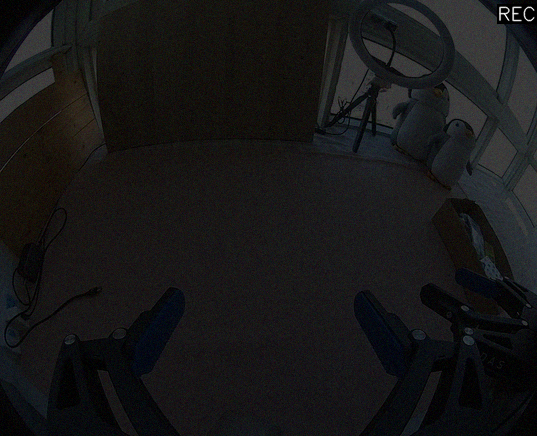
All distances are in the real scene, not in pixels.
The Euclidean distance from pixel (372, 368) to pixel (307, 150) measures 438 millimeters.
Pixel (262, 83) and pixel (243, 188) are 246 millimeters apart.
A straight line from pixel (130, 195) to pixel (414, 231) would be 537 millimeters long.
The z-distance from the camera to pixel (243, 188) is 347 millimeters.
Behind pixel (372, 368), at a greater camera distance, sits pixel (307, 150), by 263 millimeters.
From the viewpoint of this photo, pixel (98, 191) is 321 millimeters away.
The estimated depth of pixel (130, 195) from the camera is 319 millimeters.
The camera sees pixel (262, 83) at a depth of 367 millimeters.
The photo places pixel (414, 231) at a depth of 321 millimeters.
